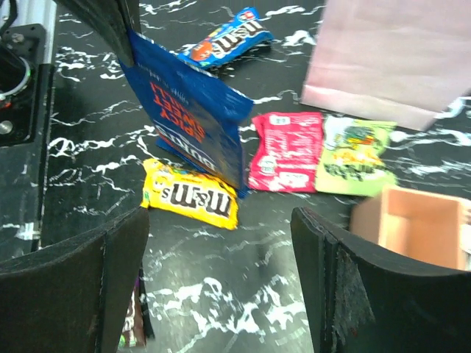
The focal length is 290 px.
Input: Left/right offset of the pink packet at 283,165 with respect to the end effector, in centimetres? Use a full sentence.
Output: For the fingers to line up with the pink packet at 283,165, the hand should shift 6.6 cm to the right.
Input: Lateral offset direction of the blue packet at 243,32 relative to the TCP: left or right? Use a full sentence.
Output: Horizontally, the blue packet at 243,32 is offset from the gripper to the right.
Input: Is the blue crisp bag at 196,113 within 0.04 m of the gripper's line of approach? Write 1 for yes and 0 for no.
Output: 1
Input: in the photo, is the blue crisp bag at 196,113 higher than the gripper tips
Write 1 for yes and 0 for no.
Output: 1.
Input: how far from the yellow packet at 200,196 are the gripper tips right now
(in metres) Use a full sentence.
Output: The yellow packet at 200,196 lies roughly 0.177 m from the fingertips.
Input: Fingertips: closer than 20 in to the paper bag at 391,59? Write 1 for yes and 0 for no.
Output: 1
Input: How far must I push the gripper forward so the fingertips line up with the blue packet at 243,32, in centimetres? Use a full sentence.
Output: The remaining forward travel before the fingers are even with the blue packet at 243,32 is 30.3 cm.
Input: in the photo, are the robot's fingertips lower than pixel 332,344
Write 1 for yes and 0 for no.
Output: 0.
